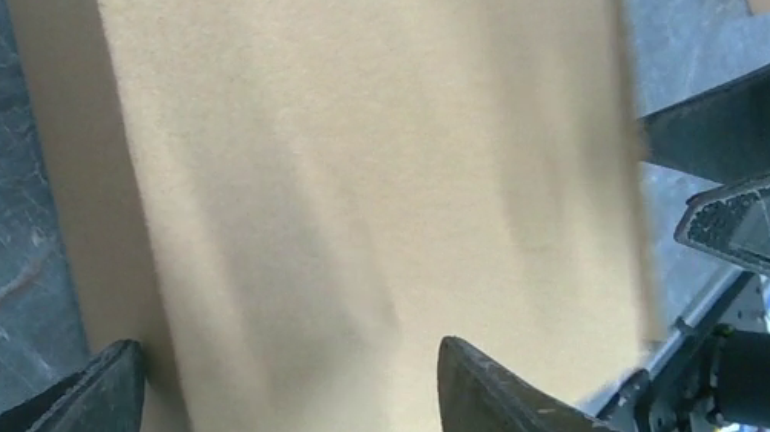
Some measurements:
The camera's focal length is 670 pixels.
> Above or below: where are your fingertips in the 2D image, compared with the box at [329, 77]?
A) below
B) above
A
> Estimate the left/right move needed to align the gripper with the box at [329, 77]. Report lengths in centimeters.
Right: 1.0 centimeters.
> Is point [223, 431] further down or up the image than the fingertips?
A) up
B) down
B
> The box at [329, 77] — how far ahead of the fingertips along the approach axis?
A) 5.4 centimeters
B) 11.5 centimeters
A
